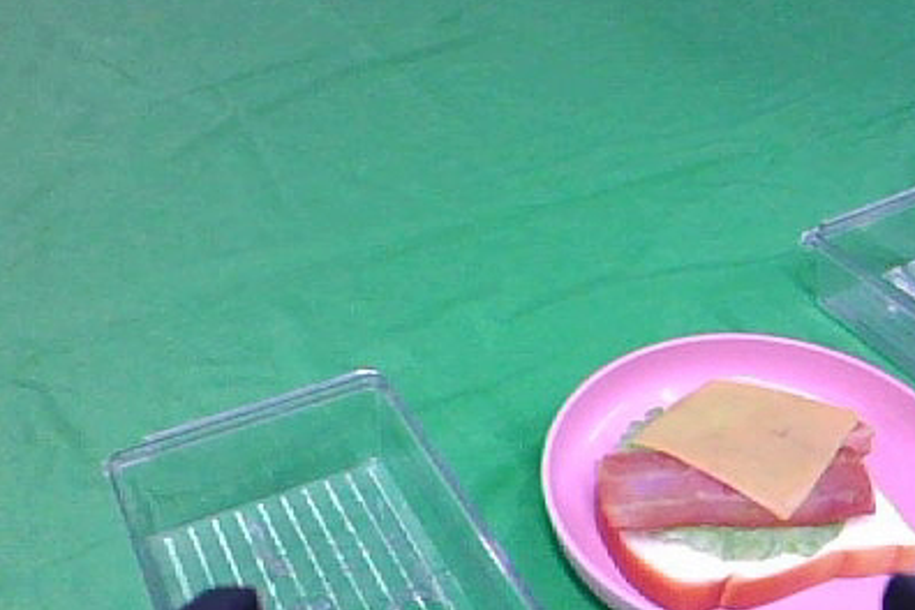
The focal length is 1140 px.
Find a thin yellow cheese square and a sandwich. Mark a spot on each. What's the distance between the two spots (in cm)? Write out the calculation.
Thin yellow cheese square: at (763, 440), depth ≈ 55.3 cm
Sandwich: at (738, 497), depth ≈ 52.3 cm
Difference in the image plane ≈ 3.0 cm
Depth difference = 55.3 - 52.3 = 3.0 cm
Distance = √(difference in the image plane² + depth difference²) = √(3.0² + 3.0²) = 4.2 cm
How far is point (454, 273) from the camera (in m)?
0.72
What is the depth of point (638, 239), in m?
0.76
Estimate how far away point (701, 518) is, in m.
0.51
